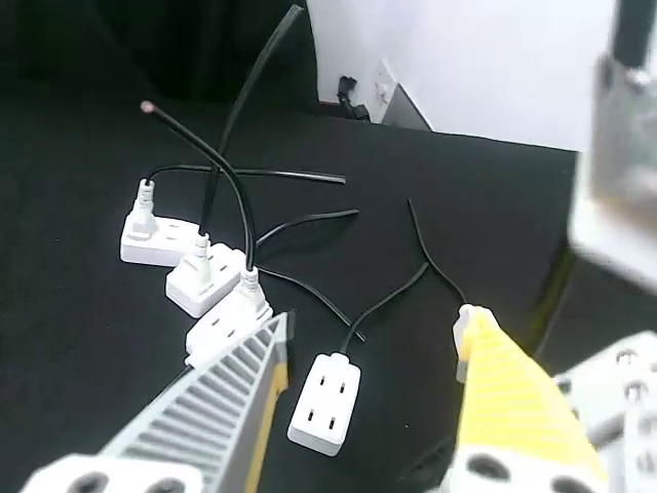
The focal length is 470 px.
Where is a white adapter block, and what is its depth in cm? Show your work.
Pixel: (326, 400)
Edges: (311, 448), (345, 356)
Span in pixels = sqrt((345 - 311)**2 + (448 - 356)**2) = 98 px
Actual span ~ 5.4 cm
Depth = focal length * actual span / span in pixels = 470 * 5.4 / 98 = 25.9 cm
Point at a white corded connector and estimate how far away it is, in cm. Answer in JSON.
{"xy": [154, 240], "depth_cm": 30.0}
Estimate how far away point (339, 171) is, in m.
0.433
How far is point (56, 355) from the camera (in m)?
0.253
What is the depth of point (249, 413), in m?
0.091
